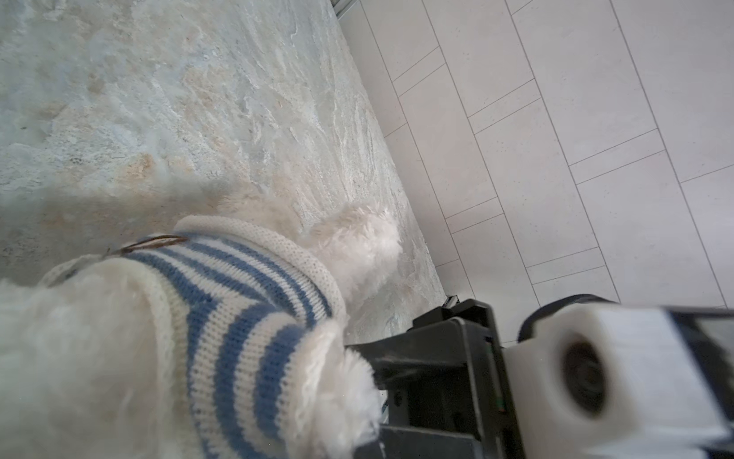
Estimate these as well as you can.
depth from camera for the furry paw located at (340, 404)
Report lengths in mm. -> approximately 72mm
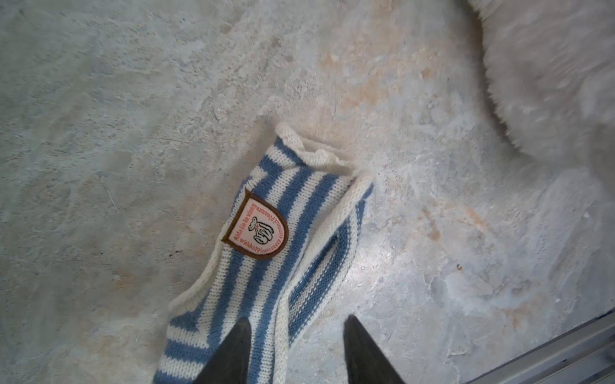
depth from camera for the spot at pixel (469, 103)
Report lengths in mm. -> approximately 181mm
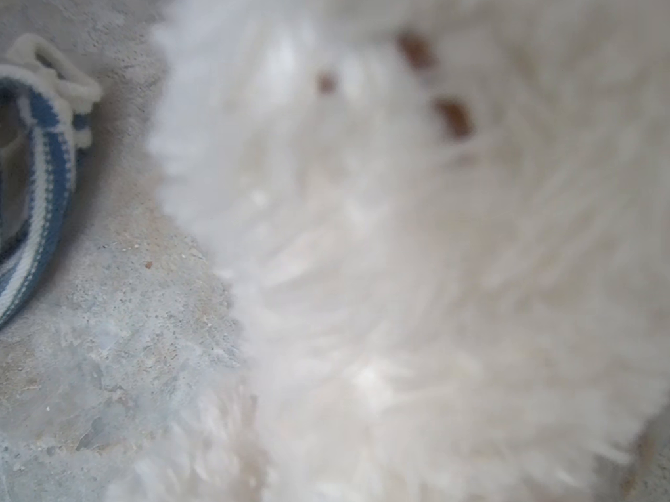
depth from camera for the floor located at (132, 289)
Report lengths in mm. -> approximately 225mm
